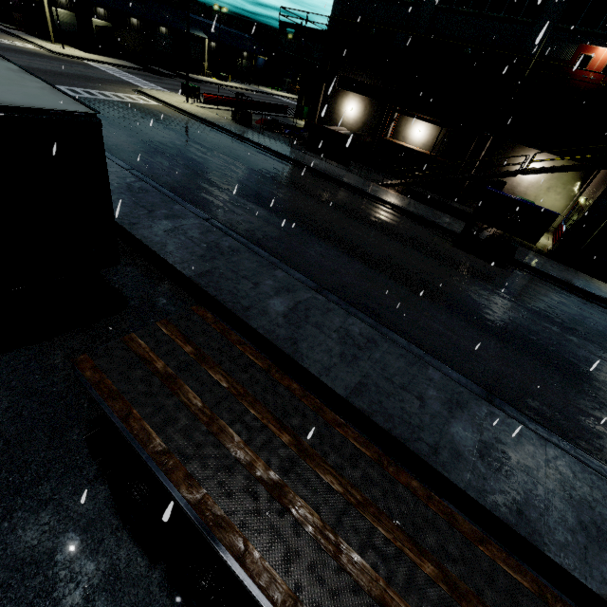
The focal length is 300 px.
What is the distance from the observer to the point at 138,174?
41.0 ft

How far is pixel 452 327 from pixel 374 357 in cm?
384

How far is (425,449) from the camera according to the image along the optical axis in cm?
562

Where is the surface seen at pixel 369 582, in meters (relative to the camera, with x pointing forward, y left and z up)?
(2.96, -0.64, -2.73)

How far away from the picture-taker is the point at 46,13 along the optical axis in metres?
37.4

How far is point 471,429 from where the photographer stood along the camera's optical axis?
20.5 feet

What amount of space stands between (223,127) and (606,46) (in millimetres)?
25253

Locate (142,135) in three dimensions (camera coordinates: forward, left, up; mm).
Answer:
(17938, 9501, 9950)

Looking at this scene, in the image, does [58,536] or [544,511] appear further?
[544,511]

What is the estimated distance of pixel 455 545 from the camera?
11.2 feet

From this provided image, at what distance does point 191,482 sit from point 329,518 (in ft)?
5.12

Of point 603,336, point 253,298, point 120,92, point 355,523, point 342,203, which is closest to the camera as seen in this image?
point 355,523

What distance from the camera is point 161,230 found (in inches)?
372

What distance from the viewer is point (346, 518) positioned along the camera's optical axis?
11.1ft

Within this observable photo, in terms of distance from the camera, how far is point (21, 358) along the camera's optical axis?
564 centimetres

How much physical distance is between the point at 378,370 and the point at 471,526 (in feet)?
11.6

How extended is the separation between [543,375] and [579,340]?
3.72m

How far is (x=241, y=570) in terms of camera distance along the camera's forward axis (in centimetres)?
282

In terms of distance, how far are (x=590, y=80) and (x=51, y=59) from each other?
155 feet

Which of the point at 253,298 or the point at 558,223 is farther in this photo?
the point at 558,223

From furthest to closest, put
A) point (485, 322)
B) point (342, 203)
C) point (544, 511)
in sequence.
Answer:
point (342, 203)
point (485, 322)
point (544, 511)

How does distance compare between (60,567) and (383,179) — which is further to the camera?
(383,179)

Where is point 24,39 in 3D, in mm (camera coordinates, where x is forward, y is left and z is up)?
(37281, 34310, 32446)
